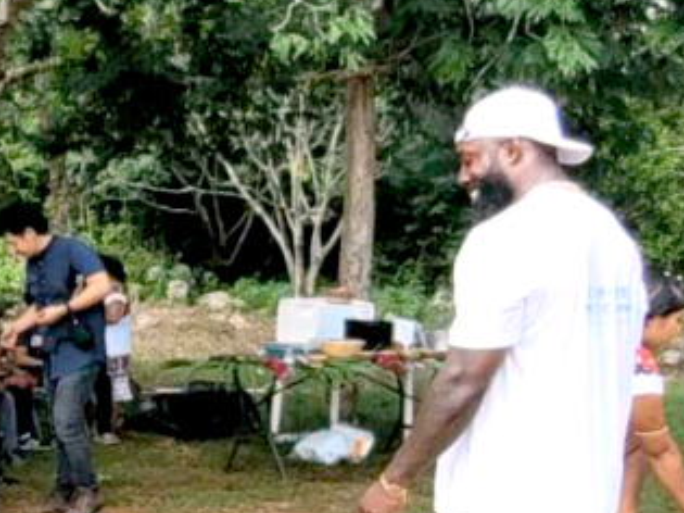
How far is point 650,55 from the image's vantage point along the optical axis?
366 inches

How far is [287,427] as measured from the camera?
41.8 feet

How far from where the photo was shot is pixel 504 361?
3.79 metres

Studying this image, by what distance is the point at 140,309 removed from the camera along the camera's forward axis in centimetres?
2214

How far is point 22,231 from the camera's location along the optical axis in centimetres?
860

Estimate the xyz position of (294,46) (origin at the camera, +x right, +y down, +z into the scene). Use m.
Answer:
(-0.28, -1.12, 8.51)

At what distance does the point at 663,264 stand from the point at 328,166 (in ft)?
17.7

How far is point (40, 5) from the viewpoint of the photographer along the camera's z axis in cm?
1164

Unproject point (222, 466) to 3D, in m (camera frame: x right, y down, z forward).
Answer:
(-0.81, 1.44, 10.65)

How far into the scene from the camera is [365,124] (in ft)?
39.0

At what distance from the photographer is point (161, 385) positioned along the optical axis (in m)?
13.8

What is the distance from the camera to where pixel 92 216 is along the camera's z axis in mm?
24224

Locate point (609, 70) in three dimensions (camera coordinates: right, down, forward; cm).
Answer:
(145, -105, 962)
